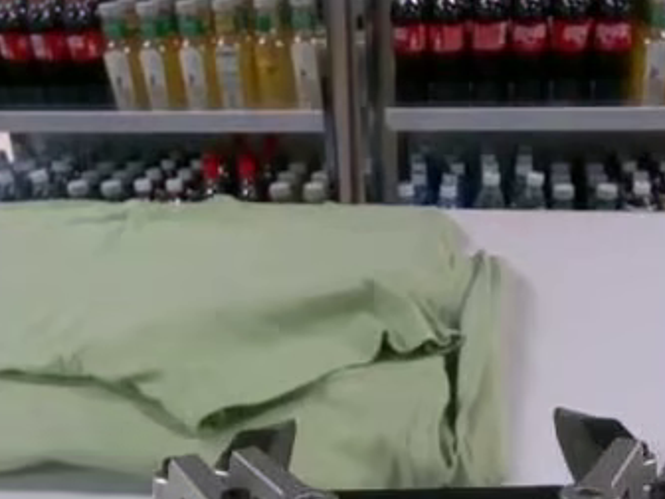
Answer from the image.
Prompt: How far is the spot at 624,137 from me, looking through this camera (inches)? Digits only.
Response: 52.9

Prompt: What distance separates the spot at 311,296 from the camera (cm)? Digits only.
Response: 39.0

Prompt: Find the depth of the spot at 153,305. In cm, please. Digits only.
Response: 41.4

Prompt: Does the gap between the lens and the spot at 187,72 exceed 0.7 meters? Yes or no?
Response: Yes

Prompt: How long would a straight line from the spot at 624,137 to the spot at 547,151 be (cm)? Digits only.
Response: 16.5

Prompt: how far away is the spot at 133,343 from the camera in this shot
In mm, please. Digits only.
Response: 375

